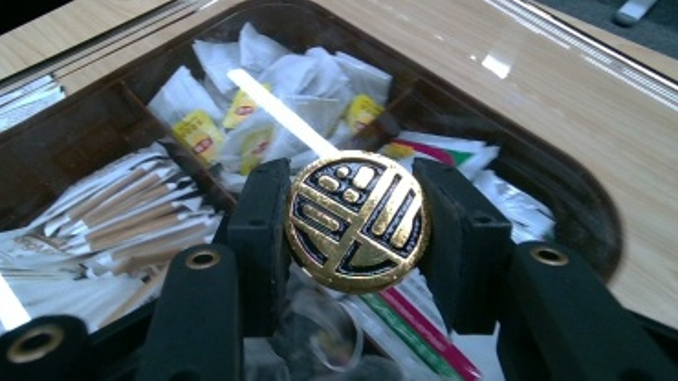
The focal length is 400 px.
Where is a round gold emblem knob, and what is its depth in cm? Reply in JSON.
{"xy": [356, 226], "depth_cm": 8.6}
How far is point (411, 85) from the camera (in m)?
0.232
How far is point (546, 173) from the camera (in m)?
0.195
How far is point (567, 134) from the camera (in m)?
0.276
